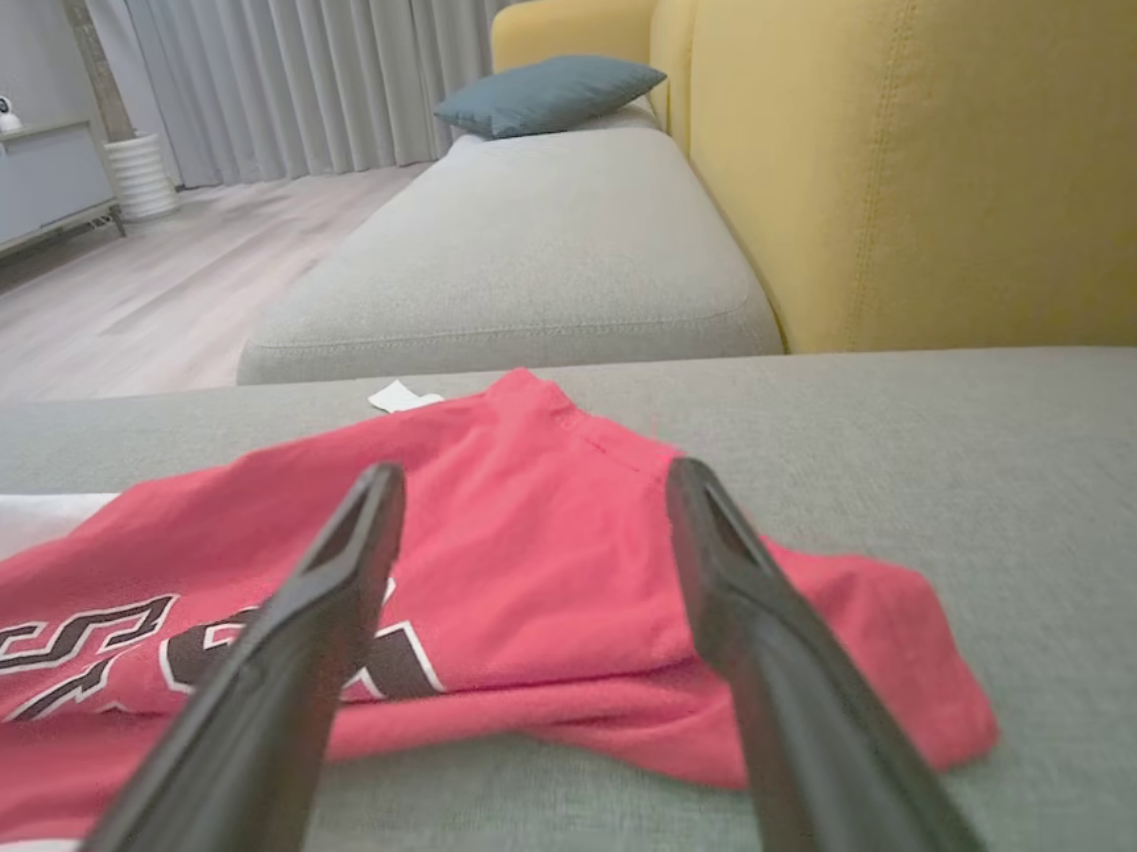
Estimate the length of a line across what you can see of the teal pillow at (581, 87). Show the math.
Physical span: about 53.9 cm
Edges: (450, 123), (652, 68)
Span in pixels = sqrt((652 - 450)^2 + (123 - 68)^2) = 209 px
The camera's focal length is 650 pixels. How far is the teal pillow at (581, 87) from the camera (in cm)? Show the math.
Depth = focal length * physical span / span in pixels = 650 * 53.9 / 209 = 167.6 cm
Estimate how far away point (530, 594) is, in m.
0.24
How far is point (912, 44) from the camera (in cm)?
42.8
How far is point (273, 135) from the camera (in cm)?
367.6
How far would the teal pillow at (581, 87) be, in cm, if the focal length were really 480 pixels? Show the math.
Depth = focal length * physical span / span in pixels = 480 * 53.9 / 209 = 123.8 cm
